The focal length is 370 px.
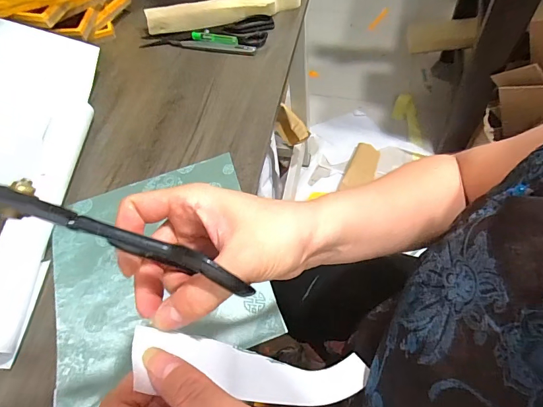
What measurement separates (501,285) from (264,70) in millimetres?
508

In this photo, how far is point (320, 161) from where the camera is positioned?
1.353 m

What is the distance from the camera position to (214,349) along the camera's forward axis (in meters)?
0.229

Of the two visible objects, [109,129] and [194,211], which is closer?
[194,211]

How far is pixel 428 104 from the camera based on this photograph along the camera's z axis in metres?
1.433

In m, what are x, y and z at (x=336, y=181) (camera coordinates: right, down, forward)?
(0.235, -0.080, 1.332)

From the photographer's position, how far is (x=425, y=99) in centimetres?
144.2

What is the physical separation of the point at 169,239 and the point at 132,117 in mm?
408

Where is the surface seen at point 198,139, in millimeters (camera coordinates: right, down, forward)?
(-107, -95, 550)

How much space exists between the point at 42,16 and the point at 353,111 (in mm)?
1140

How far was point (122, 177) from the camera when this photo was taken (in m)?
0.527

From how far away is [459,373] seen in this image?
0.756 ft

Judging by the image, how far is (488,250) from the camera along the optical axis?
0.744 ft

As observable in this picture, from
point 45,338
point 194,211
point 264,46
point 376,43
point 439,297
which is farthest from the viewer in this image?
point 376,43

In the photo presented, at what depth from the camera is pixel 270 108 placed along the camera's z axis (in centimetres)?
56.8

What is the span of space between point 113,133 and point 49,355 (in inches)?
12.06

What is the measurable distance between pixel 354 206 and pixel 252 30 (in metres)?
0.503

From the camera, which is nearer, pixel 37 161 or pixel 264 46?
pixel 37 161

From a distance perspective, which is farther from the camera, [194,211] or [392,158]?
[392,158]

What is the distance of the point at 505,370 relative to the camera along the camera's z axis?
0.663 ft

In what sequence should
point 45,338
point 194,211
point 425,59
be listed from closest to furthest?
point 194,211 → point 45,338 → point 425,59

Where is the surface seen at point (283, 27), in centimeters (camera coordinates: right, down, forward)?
(2.2, -31.8, 65.8)

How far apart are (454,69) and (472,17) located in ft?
0.931
